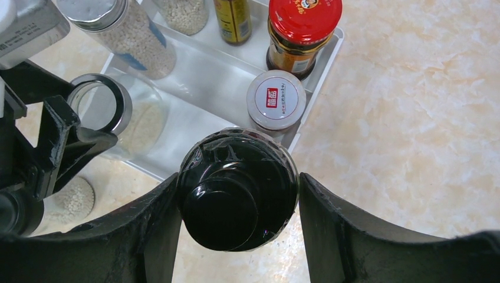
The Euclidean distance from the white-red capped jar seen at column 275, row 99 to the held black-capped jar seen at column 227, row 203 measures 0.184 m.
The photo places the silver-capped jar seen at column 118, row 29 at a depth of 0.240 m.
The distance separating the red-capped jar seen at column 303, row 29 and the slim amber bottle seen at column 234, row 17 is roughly 0.108 m.
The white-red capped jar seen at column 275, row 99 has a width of 0.062 m.
